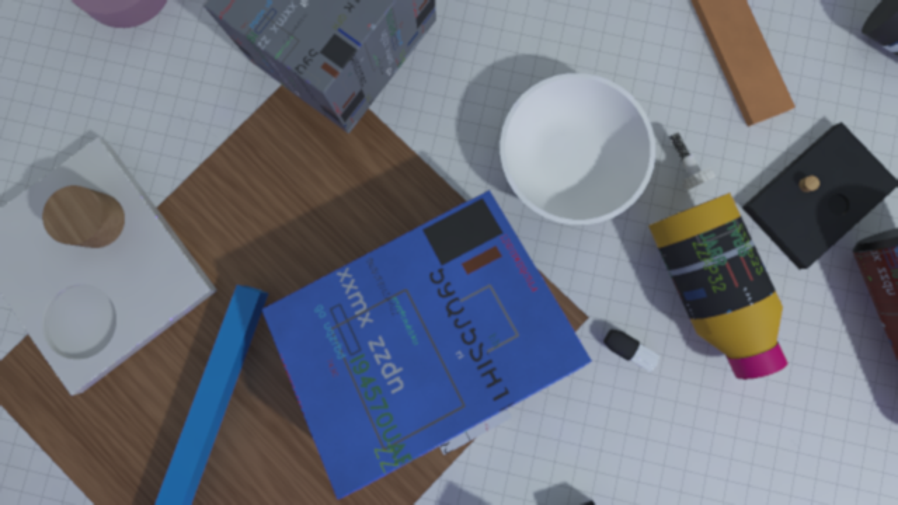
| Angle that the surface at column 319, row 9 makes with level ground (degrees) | 0 |
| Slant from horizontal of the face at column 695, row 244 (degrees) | 35 |
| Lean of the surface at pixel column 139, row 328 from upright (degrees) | 90 |
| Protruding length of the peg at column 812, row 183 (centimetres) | 0.6 |
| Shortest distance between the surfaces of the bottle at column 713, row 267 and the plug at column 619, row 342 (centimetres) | 2.6 |
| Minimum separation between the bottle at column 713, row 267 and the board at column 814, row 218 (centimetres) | 2.3 |
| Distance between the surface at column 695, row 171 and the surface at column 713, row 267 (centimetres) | 7.3 |
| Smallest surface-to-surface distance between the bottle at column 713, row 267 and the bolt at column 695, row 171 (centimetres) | 1.1 |
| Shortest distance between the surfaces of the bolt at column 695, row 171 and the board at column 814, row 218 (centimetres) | 2.8 |
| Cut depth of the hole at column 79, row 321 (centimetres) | 0.6 |
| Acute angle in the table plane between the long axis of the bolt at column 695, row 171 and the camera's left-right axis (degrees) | 63 |
